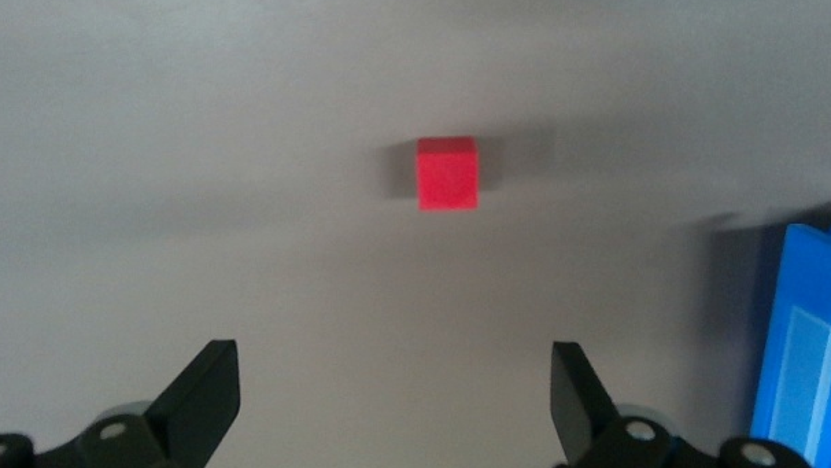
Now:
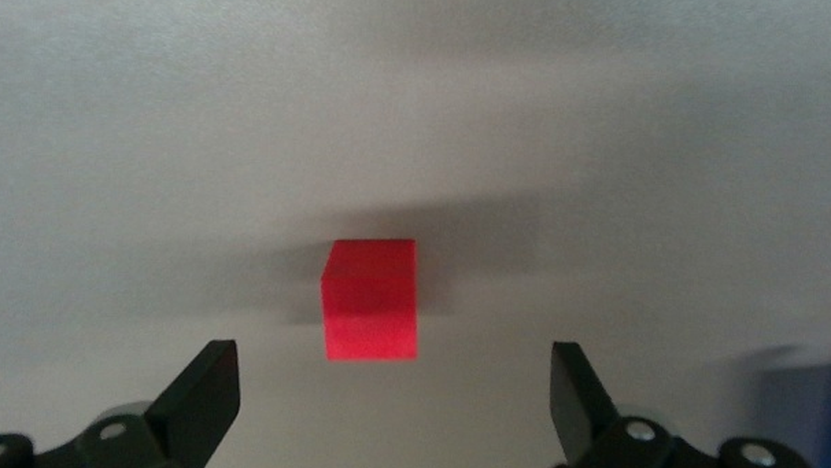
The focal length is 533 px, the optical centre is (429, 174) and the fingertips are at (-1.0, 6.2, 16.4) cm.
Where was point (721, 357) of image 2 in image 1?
[685, 223]
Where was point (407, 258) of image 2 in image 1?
[471, 147]
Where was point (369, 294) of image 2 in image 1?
[445, 168]
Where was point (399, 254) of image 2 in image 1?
[464, 145]
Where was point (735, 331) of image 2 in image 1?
[694, 203]
